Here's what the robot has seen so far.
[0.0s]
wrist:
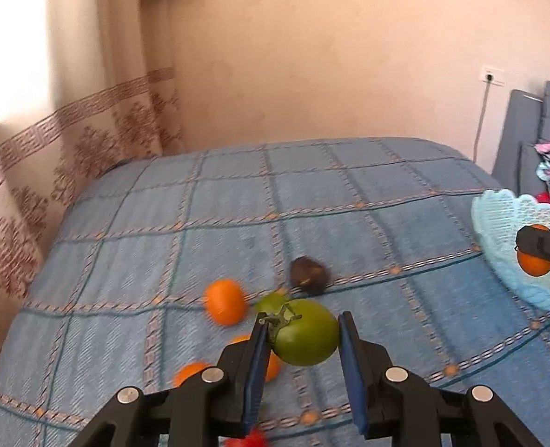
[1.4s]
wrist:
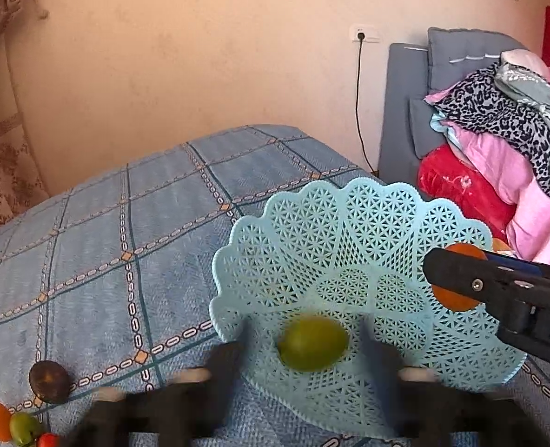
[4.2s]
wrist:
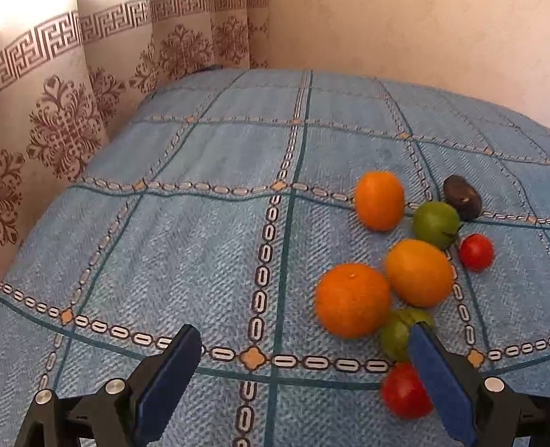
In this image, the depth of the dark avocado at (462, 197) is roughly 19.2 cm.
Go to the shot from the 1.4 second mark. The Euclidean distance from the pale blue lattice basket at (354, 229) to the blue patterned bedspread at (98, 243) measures 29.8 cm.
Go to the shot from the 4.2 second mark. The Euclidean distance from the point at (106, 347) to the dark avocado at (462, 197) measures 26.9 cm.
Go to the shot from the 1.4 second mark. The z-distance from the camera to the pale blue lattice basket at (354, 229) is 25.4 cm.
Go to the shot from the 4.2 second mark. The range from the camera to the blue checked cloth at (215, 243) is 18.5 cm.
